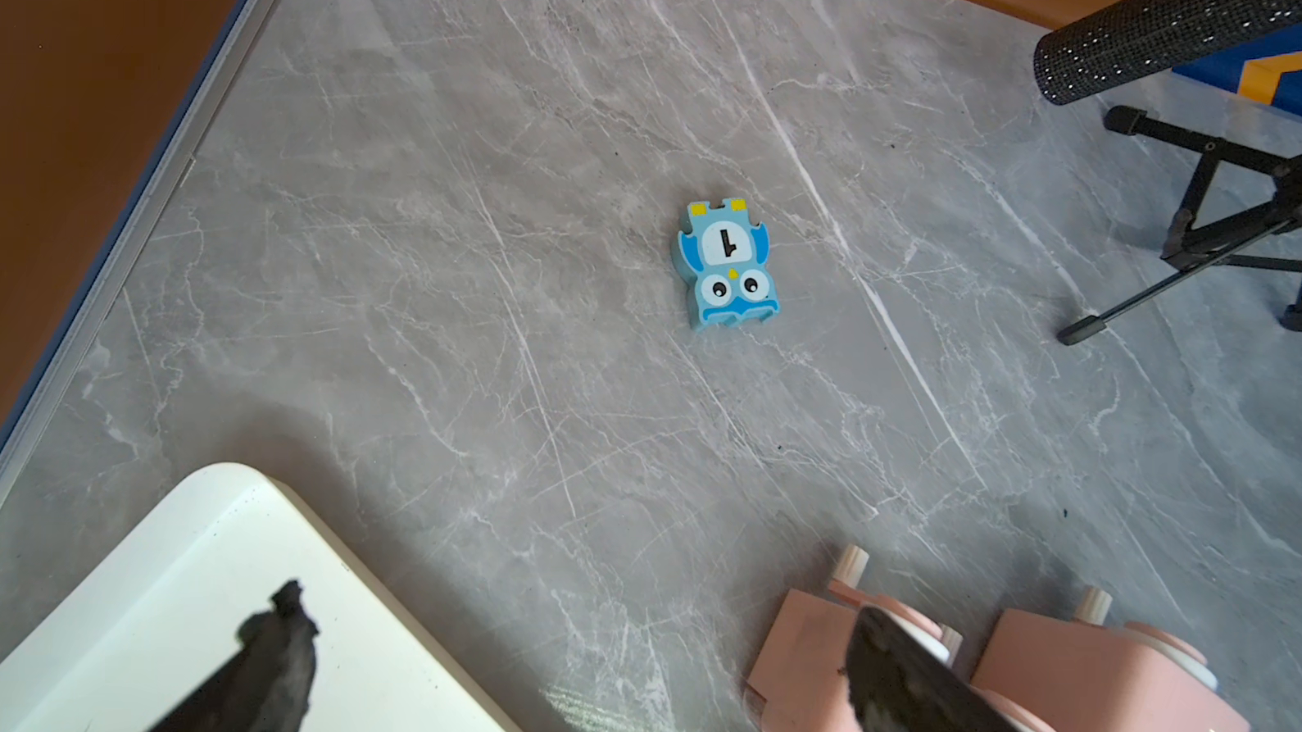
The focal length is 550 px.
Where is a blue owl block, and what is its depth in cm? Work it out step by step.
Pixel: (720, 247)
Edge pixels: (714, 207), (733, 325)
Span in pixels = √((733 - 714)² + (325 - 207)²) = 120 px
Actual span ≈ 6.6 cm
Depth = focal length · actual span / span in pixels = 550 · 6.6 / 120 = 30.2 cm
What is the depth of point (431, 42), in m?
0.357
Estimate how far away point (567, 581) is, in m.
0.285
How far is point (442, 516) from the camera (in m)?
0.287
